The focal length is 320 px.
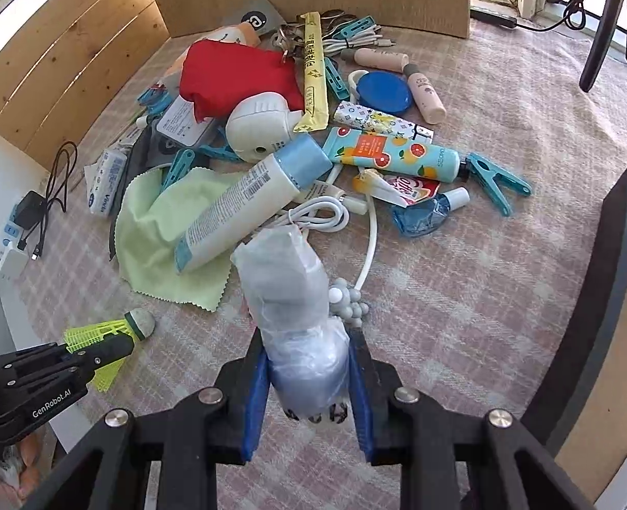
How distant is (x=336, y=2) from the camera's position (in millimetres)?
307

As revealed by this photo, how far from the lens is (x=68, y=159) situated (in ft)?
1.380

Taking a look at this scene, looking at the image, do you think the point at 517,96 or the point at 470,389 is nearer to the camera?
the point at 470,389

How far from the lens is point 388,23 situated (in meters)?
0.304

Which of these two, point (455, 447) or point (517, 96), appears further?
point (517, 96)

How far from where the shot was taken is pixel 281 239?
9.4cm

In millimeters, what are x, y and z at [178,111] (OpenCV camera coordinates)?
(-144, -154, 293)

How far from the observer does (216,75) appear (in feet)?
0.788

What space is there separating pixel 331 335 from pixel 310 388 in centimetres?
1.9

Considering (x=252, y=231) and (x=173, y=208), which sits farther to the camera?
(x=173, y=208)

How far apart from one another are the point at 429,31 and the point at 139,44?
534 mm

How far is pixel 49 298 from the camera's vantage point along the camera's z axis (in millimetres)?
317

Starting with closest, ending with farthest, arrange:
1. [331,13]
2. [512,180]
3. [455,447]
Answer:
1. [455,447]
2. [512,180]
3. [331,13]

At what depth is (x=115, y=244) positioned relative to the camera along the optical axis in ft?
0.859

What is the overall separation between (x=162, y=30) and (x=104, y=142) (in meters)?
0.292

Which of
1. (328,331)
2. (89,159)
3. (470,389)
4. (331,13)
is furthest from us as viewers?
(89,159)

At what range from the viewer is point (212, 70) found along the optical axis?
241mm

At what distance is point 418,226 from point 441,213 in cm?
1.9

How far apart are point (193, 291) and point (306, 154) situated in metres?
0.139

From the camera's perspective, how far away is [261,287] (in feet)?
0.315

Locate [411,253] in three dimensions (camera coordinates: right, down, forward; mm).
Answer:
(67, -1, 208)

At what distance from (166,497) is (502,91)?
34.7cm

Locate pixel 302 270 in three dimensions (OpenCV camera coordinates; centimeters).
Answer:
(-0.3, 0.5, 9.4)
